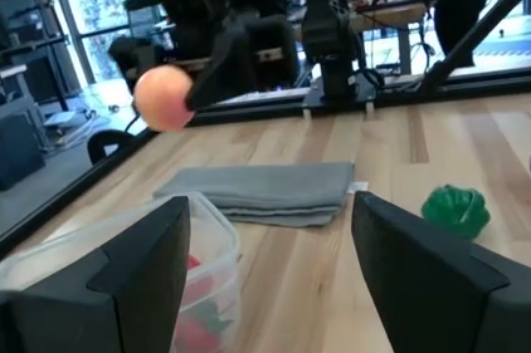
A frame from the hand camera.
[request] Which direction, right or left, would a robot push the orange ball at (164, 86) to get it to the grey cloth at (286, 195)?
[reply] Right
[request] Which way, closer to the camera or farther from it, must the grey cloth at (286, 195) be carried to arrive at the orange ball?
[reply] Closer
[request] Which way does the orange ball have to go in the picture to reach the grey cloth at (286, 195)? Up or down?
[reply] Down
